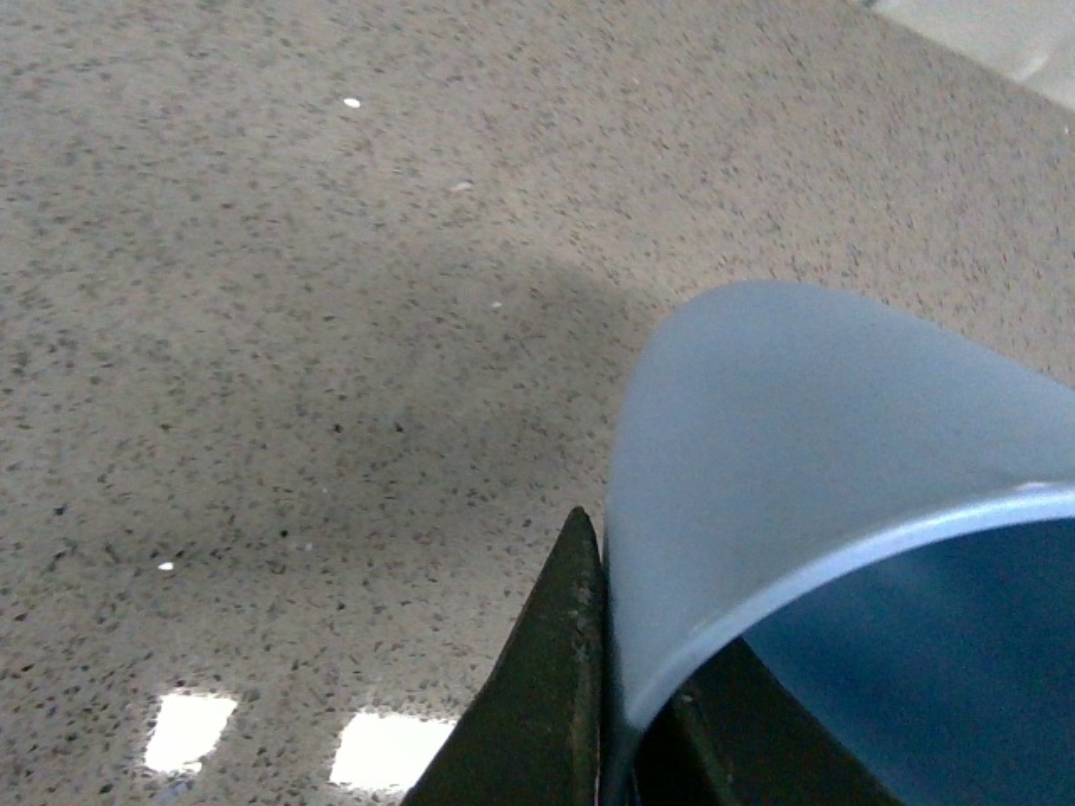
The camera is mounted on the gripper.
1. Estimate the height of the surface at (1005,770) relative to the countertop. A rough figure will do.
12 cm.
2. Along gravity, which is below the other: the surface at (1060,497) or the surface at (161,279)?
The surface at (161,279).
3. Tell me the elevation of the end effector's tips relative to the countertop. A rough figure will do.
11 cm.
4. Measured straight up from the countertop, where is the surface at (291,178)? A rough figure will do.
0 cm.
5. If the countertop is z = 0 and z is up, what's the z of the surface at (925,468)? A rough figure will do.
16 cm.
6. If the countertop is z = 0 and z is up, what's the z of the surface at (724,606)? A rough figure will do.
15 cm.
